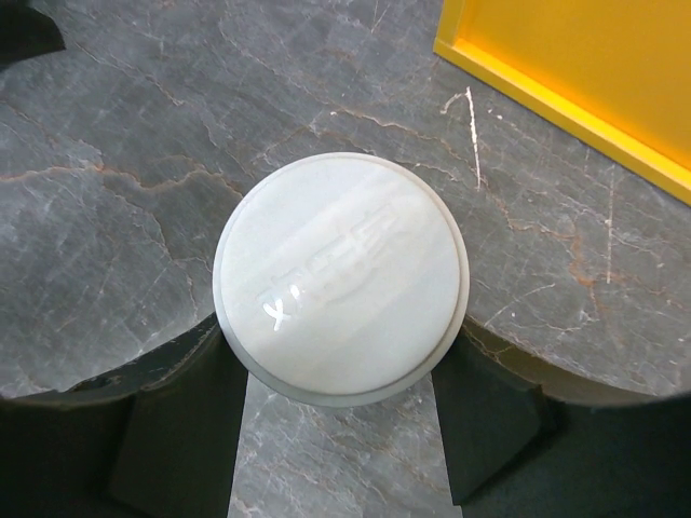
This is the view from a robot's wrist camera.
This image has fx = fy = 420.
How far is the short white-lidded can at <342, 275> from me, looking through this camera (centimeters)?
10.6 cm or so.
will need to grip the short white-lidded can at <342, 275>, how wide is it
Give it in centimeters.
Approximately 6.7 cm.
